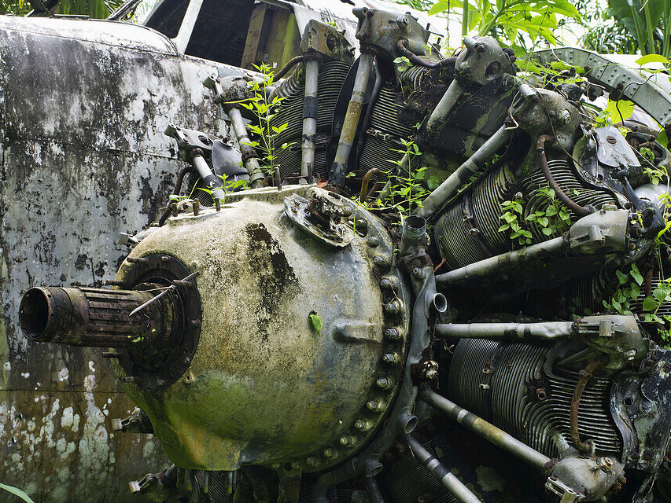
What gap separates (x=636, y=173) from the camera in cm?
408

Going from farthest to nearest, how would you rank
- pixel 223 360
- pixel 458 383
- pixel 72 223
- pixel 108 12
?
pixel 108 12 > pixel 72 223 > pixel 458 383 > pixel 223 360

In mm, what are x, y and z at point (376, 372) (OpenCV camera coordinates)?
(188, 559, 3598)

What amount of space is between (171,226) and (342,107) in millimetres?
1430

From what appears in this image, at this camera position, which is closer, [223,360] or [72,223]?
[223,360]

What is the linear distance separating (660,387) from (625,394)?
0.16 meters

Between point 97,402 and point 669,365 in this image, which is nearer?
point 669,365

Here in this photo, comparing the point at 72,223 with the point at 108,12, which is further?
the point at 108,12

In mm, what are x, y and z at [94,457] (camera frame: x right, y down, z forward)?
(-1511, 1296, 4833)

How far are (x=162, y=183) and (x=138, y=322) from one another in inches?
89.8

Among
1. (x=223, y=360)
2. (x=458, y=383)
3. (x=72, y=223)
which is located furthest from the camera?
(x=72, y=223)

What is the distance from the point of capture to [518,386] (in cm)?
354

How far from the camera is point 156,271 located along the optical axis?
3449mm

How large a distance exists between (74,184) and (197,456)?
229 cm

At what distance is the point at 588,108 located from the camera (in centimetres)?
436

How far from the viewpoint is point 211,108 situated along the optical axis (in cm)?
550

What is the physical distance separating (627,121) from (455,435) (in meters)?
2.26

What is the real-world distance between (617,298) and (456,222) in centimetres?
84

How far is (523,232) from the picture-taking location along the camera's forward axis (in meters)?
3.59

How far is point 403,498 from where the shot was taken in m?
3.82

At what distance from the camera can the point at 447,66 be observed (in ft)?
13.5

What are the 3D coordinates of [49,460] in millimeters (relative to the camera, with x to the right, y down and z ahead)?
(-1740, 1272, 4681)

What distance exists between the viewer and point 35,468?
463 centimetres
